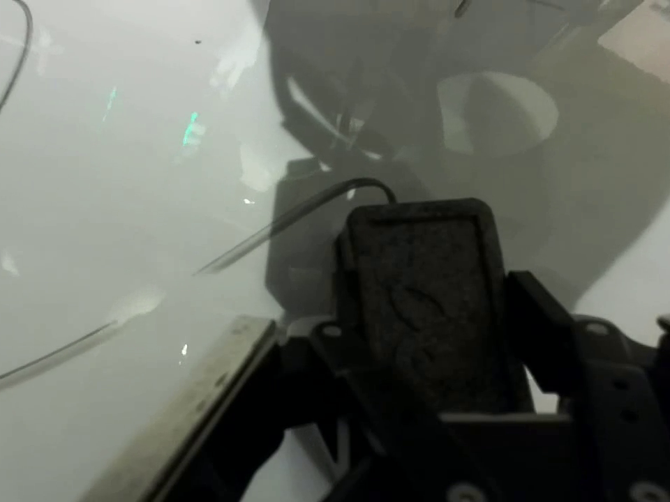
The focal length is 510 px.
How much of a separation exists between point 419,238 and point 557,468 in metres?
0.097

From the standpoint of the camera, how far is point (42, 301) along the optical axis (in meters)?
0.178

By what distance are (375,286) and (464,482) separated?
0.313ft

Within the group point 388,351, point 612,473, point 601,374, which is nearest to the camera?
point 612,473

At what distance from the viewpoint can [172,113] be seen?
0.669ft

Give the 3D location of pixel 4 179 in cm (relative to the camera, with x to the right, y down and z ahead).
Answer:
(-12.0, -2.6, 18.8)

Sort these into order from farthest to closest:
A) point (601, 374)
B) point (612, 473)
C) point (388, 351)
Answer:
point (388, 351)
point (601, 374)
point (612, 473)

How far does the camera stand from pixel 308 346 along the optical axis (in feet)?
0.406

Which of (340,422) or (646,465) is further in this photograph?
(340,422)

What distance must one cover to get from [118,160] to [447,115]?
0.139 metres

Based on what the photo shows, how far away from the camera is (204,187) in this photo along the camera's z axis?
0.649 ft

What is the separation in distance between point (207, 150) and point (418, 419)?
0.149m

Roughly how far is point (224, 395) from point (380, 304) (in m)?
0.074

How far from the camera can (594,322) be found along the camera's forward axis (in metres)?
0.127

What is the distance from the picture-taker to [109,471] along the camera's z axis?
0.082m

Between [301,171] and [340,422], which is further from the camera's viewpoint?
[301,171]

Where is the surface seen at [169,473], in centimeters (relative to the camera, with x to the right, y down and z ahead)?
(-2.6, 3.5, 8.1)

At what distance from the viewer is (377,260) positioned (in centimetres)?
16.7

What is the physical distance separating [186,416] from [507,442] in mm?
58

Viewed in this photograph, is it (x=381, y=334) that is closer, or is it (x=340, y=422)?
(x=340, y=422)

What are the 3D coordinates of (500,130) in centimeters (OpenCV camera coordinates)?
(7.4, -5.4, 22.8)

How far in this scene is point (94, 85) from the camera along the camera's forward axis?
203mm

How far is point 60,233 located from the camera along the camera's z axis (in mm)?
186
